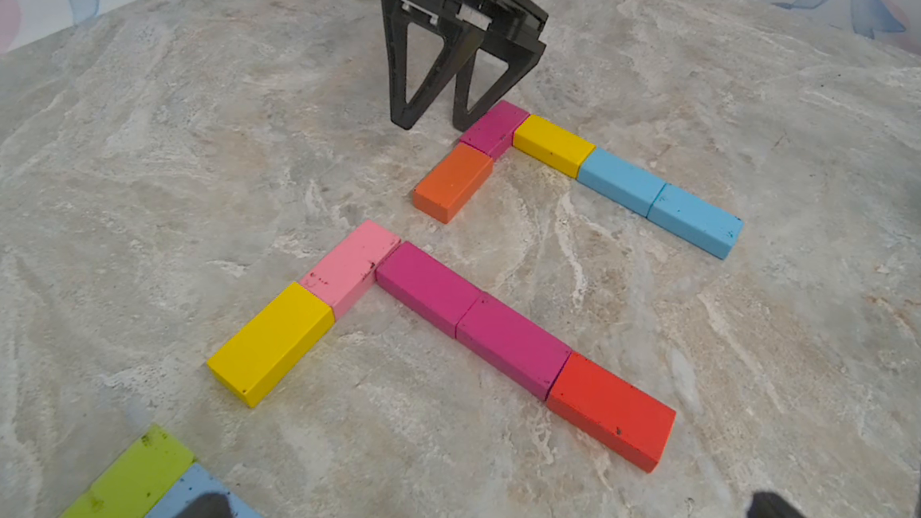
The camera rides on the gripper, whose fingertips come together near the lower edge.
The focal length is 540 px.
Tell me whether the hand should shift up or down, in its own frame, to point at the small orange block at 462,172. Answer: down
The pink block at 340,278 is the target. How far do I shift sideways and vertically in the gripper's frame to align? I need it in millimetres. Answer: left: 89 mm, down: 88 mm
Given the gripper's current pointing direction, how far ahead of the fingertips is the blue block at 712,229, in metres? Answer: about 0.255 m
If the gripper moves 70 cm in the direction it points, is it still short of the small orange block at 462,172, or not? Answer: no
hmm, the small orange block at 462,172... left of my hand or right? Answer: left
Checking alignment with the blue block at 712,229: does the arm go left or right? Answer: right
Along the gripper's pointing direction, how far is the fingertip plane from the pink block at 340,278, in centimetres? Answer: about 20.1 cm
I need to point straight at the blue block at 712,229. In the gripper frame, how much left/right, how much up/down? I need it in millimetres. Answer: right: 150 mm, down: 88 mm
